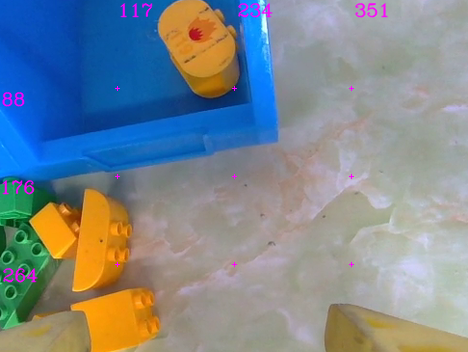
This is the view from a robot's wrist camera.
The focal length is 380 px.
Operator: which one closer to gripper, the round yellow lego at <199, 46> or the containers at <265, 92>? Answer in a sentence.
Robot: The closer one is the containers.
